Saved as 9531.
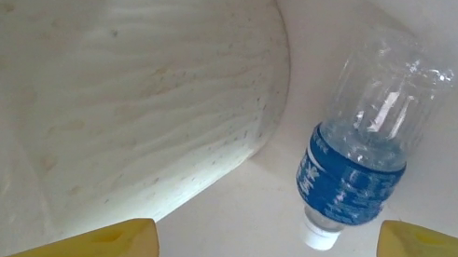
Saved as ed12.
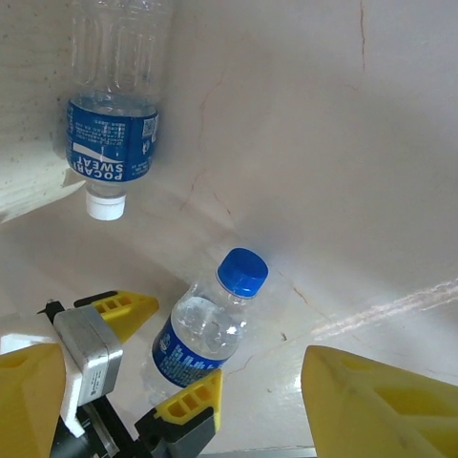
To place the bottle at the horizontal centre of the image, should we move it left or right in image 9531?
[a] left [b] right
a
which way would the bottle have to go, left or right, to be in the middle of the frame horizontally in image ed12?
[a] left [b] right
b
